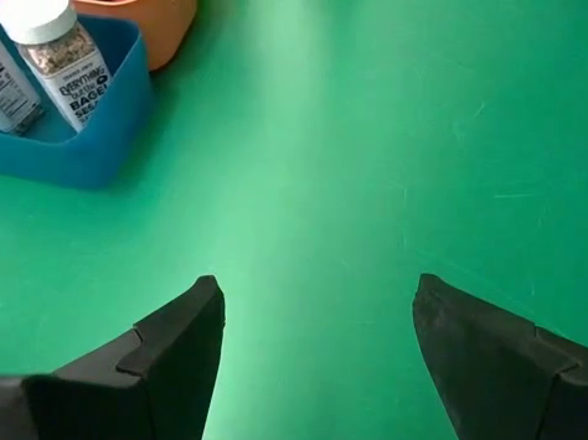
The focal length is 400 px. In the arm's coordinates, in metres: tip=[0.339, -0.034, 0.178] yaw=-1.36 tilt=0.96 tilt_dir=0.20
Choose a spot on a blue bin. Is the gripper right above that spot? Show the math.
Blue bin: at (29, 154)
Going straight down, the gripper lands at: (293, 411)
Offset right in the image ≈ -0.180 m
Offset up in the image ≈ 0.149 m
Image right, in the arm's axes = (cos(yaw), sin(yaw)) = (cos(-1.36), sin(-1.36)) = (0.209, -0.978)
Image up, in the arm's axes = (-sin(yaw), cos(yaw)) = (0.978, 0.209)
Move = offset right × image right + offset up × image up = -0.180 × (0.209, -0.978) + 0.149 × (0.978, 0.209) = (0.108, 0.207) m
Target = tip + move = (0.339, -0.034) + (0.108, 0.207) = (0.447, 0.173) m
Distance to move = √(0.108² + 0.207²) = 0.233 m
Lined up (within 0.02 m)? 0.233 ≥ 0.02, so no
